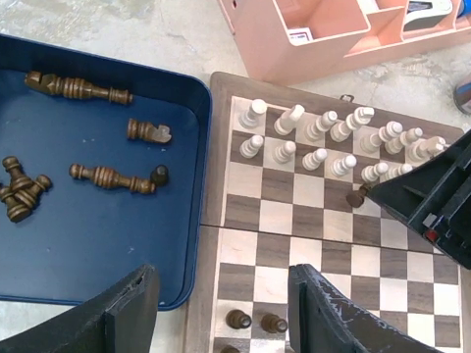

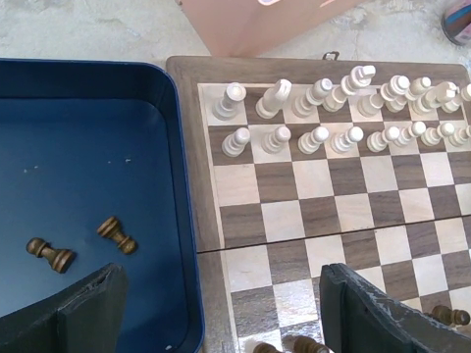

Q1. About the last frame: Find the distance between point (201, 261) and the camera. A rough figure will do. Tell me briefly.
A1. Somewhere near 11 in.

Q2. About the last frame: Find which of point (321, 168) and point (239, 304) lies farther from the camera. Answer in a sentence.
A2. Point (321, 168) lies farther out.

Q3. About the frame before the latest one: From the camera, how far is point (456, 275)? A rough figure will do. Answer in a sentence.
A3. It's 16 in away.

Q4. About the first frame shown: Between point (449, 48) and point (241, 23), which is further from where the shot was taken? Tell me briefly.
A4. Point (449, 48), by depth.

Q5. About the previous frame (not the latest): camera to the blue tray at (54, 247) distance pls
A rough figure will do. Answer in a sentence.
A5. The camera is 13 in from the blue tray at (54, 247).

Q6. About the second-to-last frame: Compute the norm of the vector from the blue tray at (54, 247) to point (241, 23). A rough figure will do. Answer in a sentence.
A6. I'd say 10 in.

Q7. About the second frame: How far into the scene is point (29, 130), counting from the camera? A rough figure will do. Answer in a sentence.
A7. The camera is 11 in from point (29, 130).

